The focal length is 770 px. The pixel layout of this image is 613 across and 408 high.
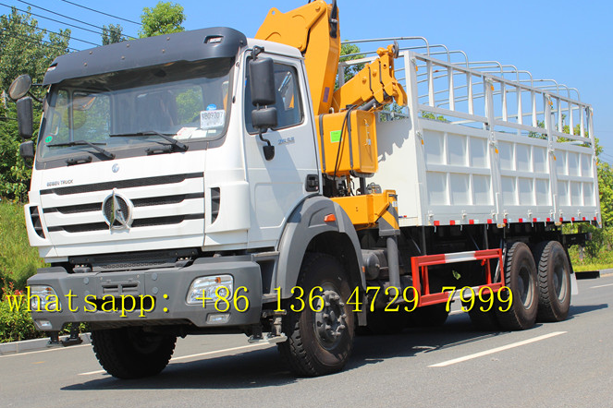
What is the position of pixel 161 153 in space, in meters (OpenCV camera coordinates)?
(-1.27, -0.44, 6.73)

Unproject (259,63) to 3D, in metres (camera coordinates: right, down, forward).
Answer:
(-0.41, -1.22, 6.69)

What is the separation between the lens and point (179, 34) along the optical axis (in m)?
7.04

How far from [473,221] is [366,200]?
2516 millimetres

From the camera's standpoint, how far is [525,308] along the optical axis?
11.3 meters

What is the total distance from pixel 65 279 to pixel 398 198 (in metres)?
4.04

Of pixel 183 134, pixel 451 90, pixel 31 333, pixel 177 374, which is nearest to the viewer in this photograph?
pixel 183 134

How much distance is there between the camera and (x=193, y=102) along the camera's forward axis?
6919mm

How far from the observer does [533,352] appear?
338 inches

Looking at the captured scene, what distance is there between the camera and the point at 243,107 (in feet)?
22.6

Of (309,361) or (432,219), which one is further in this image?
(432,219)

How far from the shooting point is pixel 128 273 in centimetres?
674

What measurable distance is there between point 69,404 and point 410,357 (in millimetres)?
3841

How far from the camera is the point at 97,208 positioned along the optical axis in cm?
698

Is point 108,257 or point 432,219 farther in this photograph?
point 432,219

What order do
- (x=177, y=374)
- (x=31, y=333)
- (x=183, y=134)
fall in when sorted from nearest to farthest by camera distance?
(x=183, y=134) → (x=177, y=374) → (x=31, y=333)

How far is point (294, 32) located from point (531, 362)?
175 inches

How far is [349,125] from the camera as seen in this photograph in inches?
327

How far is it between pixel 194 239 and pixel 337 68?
3.15m

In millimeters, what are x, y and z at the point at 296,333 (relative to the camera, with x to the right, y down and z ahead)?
(-95, 1216, 7173)

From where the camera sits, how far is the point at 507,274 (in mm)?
11066

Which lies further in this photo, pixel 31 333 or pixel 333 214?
pixel 31 333

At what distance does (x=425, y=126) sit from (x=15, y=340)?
786 cm
